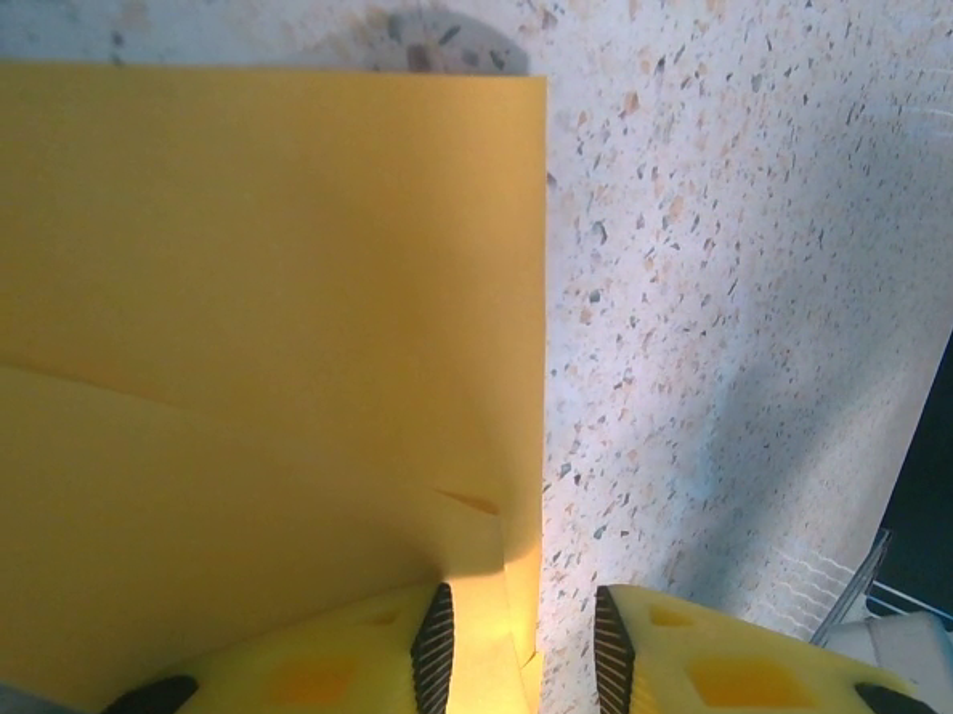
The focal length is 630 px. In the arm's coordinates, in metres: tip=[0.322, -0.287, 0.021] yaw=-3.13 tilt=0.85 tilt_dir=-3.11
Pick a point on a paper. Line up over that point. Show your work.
Paper: at (279, 263)
Going straight down, the gripper lands at: (479, 584)
Gap right in the picture ≈ -0.023 m
Gap up in the picture ≈ 0.056 m
Picture right, in the arm's axes = (cos(yaw), sin(yaw)) = (cos(-3.13), sin(-3.13)) = (-1.000, -0.012)
Picture up, in the arm's axes = (-sin(yaw), cos(yaw)) = (0.012, -1.000)
Move = gap right × picture right + gap up × picture up = -0.023 × (-1.000, -0.012) + 0.056 × (0.012, -1.000) = (0.024, -0.056) m
Goal = tip + move = (0.322, -0.287) + (0.024, -0.056) = (0.346, -0.343) m
Distance to move = √(0.024² + (-0.056)²) = 0.061 m
Already lined up (within 0.02 m)? 0.061 ≥ 0.02, so no
